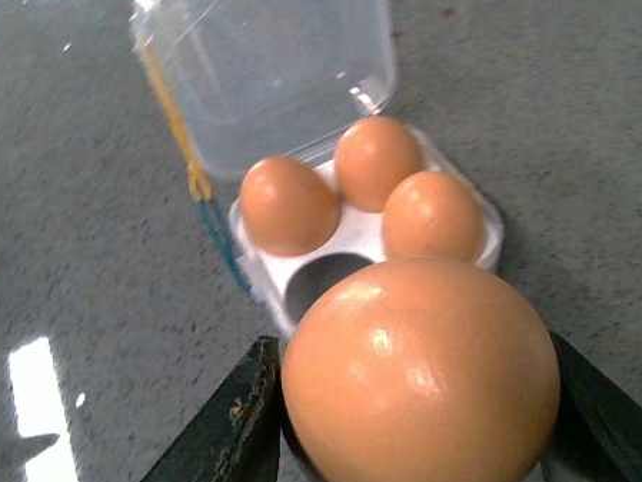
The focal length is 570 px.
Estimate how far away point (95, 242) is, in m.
0.321
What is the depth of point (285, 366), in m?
0.090
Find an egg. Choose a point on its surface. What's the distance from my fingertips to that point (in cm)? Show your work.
Where the fingertips would meet: pixel (391, 352), depth ≈ 10.0 cm
Egg: pixel (421, 368), depth ≈ 7.6 cm
Ahead = object depth - fingertip depth = 7.6 - 10.0 = -2.4 cm
Right of the fingertips ≈ 0.2 cm
Down from the fingertips ≈ -0.3 cm
Distance = sqrt(ahead^2 + right^2 + down^2) = sqrt((-2.4)^2 + 0.2^2 + (-0.3)^2) = 2.4 cm
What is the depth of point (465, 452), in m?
0.074
